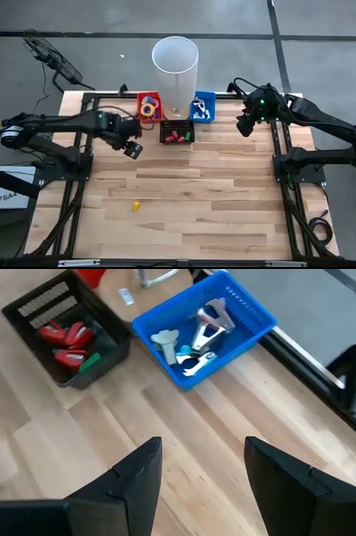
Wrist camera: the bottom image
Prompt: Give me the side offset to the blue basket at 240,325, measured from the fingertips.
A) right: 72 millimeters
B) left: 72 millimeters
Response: A)

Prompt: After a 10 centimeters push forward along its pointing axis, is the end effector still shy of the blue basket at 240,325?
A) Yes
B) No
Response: A)

